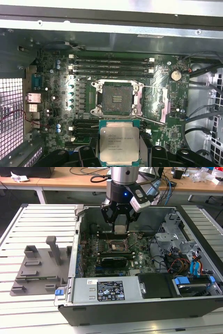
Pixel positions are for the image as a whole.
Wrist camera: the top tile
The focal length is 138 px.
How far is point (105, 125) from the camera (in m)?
0.15
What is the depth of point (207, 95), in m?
0.29
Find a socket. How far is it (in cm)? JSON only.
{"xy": [116, 99], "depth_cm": 27.3}
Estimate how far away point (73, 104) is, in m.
0.27
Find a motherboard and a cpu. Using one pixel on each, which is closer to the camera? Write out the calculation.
Motherboard: at (52, 69), depth ≈ 26.7 cm
Cpu: at (118, 144), depth ≈ 14.4 cm
Depths: 14.4 < 26.7
Closer to the camera: cpu
